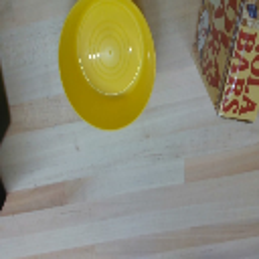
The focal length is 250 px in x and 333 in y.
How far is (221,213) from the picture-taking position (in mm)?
430

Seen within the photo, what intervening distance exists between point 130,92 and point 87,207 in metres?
0.17

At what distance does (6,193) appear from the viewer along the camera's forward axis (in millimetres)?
415

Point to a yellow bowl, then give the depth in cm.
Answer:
[106, 63], 33.8 cm

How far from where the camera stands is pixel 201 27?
308 millimetres

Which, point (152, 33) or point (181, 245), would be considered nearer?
point (152, 33)

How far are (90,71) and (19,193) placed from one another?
20.2cm

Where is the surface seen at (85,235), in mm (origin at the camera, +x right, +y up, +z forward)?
(-78, -143, 448)

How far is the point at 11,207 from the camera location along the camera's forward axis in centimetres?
42.5

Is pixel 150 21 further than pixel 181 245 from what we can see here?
No

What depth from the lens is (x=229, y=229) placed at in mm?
443

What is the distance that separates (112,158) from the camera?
0.39m

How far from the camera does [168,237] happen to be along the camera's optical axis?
45.0cm

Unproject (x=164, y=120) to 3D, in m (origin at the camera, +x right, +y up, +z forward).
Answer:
(0.052, 0.009, 0.369)

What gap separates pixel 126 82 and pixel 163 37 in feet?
0.21

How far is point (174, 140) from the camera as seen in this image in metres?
0.38

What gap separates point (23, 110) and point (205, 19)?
263 millimetres
